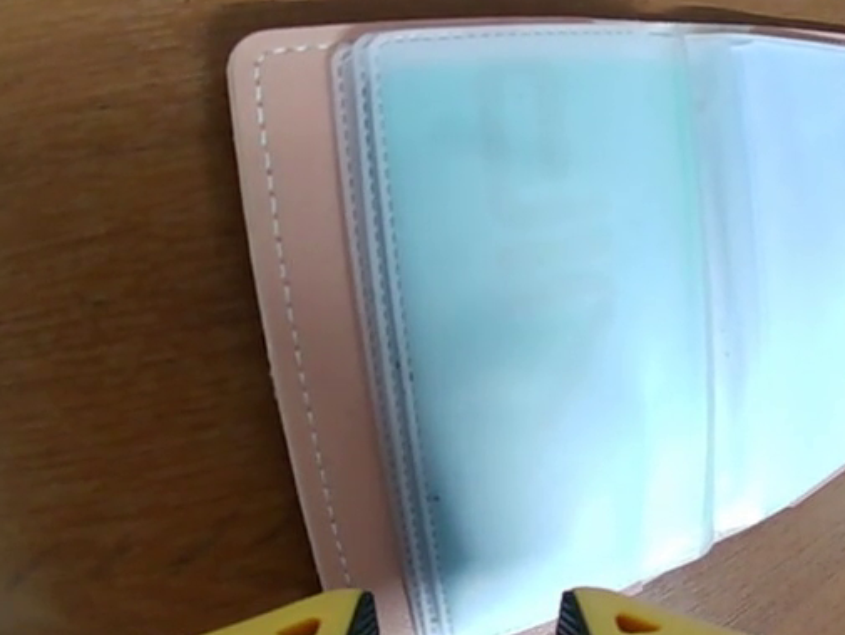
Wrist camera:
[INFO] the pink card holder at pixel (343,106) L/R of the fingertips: Left
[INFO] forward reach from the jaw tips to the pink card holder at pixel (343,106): 3.2 centimetres
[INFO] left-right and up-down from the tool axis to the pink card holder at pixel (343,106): Left: 2.0 centimetres, up: 6.0 centimetres
